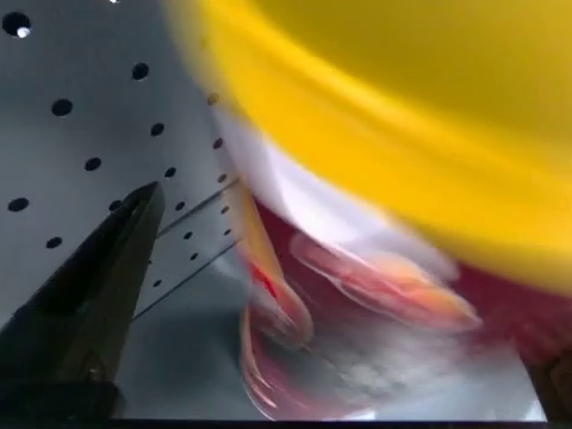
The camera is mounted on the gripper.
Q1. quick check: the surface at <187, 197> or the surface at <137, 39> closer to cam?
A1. the surface at <137, 39>

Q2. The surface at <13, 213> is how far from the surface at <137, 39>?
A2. 68 millimetres

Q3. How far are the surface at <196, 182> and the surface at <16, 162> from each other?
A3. 77 millimetres

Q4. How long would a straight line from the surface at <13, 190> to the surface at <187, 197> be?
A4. 74 millimetres

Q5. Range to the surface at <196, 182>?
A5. 182 millimetres

